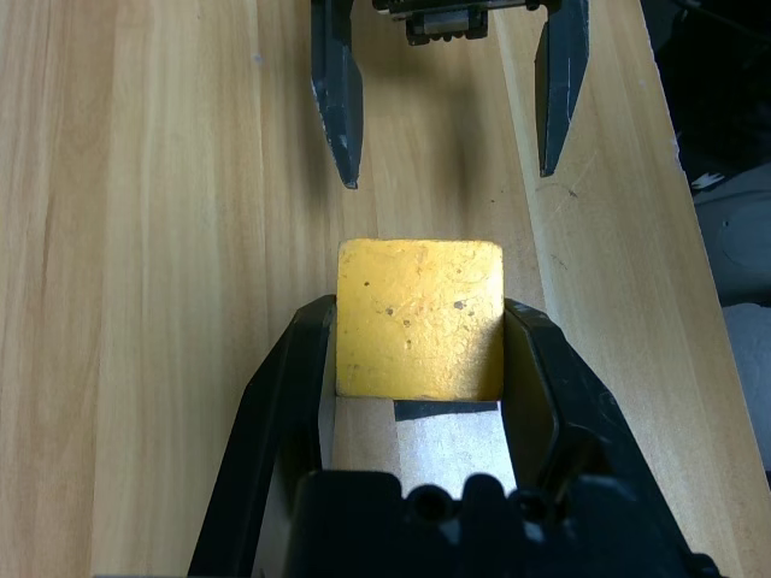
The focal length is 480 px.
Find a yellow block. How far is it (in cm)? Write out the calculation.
Location: (418, 301)
Edge pixels: (419, 398), (421, 241)
Size in the image = sqrt((421 - 419)^2 + (398 - 241)^2) = 157 px
Real size: about 3.8 cm
Depth = focal length * real size / size in the image = 480 * 3.8 / 157 = 11.6 cm
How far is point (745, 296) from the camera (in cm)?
41.1
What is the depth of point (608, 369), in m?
0.227
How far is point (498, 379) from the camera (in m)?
0.112
